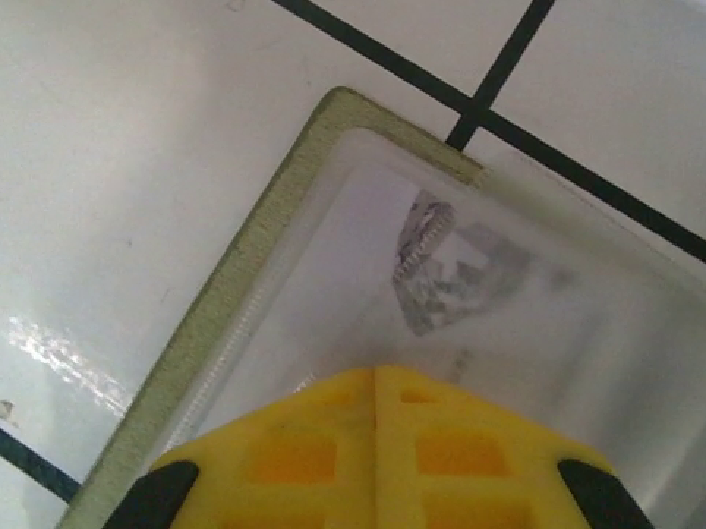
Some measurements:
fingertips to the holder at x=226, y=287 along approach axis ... 19 millimetres.
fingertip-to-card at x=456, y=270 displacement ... Right: 15 millimetres / up: 14 millimetres / forward: 17 millimetres.
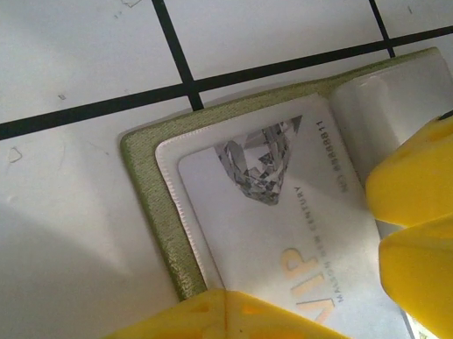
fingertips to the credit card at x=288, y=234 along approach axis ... 17 millimetres.
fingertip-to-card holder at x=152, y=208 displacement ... Left: 19 millimetres / up: 25 millimetres / forward: 12 millimetres.
